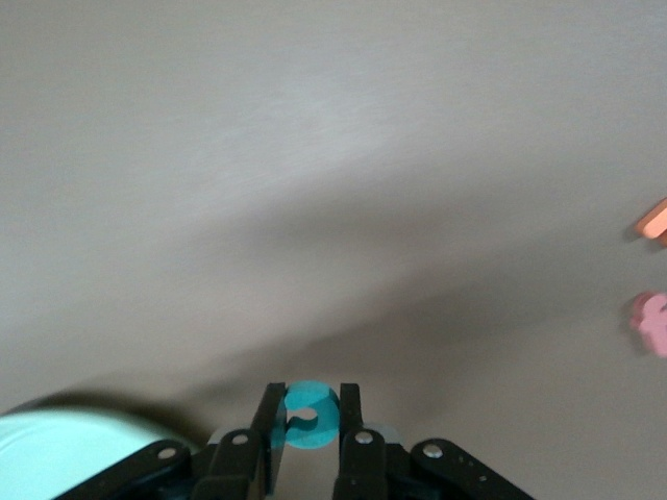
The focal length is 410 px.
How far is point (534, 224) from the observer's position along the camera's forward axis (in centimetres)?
19.8

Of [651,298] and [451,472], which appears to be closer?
[451,472]

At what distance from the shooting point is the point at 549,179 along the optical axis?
0.194 meters

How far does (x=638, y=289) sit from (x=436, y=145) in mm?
127

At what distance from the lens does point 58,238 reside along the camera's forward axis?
0.659 ft

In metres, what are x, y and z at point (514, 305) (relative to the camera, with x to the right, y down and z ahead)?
(0.091, 0.026, 0.206)

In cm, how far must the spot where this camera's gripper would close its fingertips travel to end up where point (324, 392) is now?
0.8

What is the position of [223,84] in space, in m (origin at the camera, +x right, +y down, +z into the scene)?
(-0.053, -0.079, 0.187)

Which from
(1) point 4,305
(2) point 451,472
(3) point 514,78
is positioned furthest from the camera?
(1) point 4,305

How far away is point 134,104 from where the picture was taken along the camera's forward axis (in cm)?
18.9

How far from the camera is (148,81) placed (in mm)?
187

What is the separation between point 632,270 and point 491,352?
0.081 meters

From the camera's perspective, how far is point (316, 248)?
7.91 inches

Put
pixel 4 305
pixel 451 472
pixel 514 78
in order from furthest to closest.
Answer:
pixel 4 305
pixel 514 78
pixel 451 472

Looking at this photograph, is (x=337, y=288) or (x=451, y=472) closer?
(x=451, y=472)

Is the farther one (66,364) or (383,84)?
(66,364)

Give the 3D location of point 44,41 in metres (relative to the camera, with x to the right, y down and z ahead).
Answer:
(-0.134, -0.098, 0.184)

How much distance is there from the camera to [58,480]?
220 millimetres

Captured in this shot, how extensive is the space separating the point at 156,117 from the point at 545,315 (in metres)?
0.216

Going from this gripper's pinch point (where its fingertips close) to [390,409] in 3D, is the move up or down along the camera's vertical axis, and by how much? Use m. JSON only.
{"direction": "down", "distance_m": 0.021}

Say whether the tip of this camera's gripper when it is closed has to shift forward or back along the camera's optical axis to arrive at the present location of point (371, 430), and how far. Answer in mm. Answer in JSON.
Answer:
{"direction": "back", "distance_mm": 45}

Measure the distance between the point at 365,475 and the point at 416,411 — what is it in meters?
0.132

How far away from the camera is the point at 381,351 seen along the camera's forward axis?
0.691ft

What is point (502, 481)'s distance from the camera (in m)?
0.097

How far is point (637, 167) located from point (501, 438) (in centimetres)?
15.5

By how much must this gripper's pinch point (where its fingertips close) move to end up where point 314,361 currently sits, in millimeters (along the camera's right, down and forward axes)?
(-1, -6, 48)

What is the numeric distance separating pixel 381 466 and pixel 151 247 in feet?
0.508
